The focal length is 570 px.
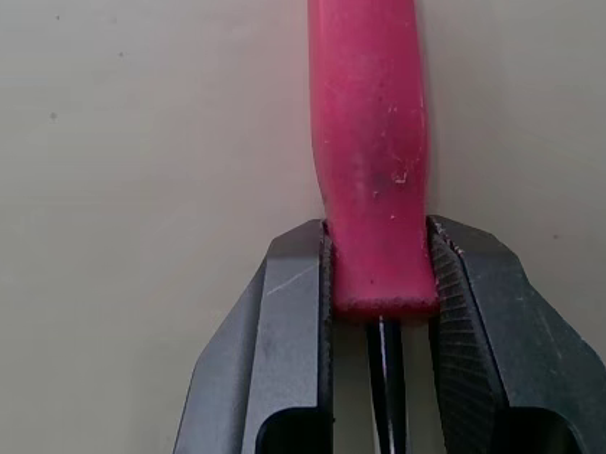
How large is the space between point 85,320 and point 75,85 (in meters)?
0.043

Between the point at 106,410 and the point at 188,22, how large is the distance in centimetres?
7.2

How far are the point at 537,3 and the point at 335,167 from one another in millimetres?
65

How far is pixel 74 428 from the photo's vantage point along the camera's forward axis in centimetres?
9.0

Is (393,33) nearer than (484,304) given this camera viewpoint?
No

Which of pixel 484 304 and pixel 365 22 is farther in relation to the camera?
pixel 365 22

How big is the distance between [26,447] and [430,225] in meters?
0.072

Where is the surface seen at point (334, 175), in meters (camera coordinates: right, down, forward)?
(0.005, -0.008, 0.091)

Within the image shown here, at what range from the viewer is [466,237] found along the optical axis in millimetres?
88

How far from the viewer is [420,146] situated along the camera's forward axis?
0.299 ft

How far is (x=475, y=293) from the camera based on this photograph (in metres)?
0.073

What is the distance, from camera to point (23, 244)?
97 millimetres

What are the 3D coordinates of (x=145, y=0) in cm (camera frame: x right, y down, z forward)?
(-3.1, -4.5, 11.0)

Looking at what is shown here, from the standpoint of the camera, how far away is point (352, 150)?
0.295 ft

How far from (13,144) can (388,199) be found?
0.067 metres

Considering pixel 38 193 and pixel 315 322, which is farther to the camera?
pixel 38 193

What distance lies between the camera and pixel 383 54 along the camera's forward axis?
9.4 cm

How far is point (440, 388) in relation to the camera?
8.7cm

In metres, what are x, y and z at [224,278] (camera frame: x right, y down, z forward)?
(-0.013, 0.009, 0.097)

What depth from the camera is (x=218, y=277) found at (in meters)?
0.097
